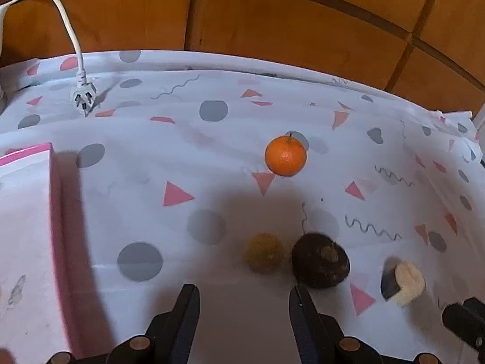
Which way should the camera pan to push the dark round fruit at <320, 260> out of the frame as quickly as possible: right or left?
left

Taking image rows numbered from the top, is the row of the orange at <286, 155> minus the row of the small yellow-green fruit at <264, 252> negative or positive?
negative

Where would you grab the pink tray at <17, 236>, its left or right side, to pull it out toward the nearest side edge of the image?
left

